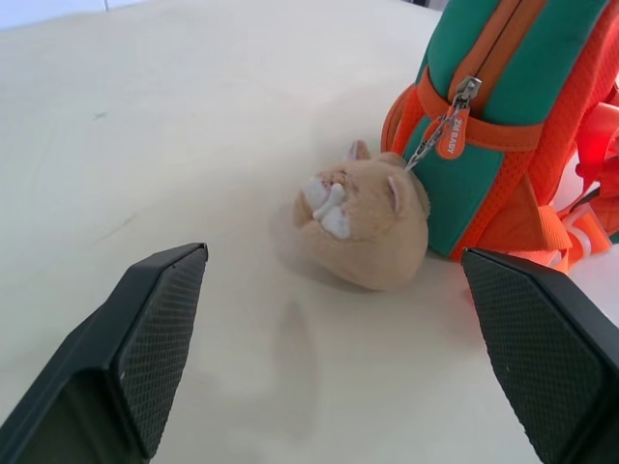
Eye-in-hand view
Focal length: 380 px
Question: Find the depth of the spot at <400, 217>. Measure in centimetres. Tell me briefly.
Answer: It's roughly 18.9 centimeters from the lens.

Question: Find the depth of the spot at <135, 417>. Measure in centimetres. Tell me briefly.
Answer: It's roughly 6.2 centimeters from the lens.

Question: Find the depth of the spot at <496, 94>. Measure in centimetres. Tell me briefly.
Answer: It's roughly 17.3 centimeters from the lens.

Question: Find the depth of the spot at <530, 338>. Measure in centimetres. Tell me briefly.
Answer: It's roughly 7.3 centimeters from the lens.

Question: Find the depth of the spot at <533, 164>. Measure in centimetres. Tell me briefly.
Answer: It's roughly 18.3 centimeters from the lens.

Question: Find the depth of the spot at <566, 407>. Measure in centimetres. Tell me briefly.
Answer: It's roughly 6.3 centimeters from the lens.

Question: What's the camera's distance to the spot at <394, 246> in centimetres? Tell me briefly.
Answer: Close to 19.0 centimeters.

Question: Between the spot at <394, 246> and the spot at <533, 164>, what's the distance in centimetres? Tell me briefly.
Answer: The distance is about 7.8 centimeters.

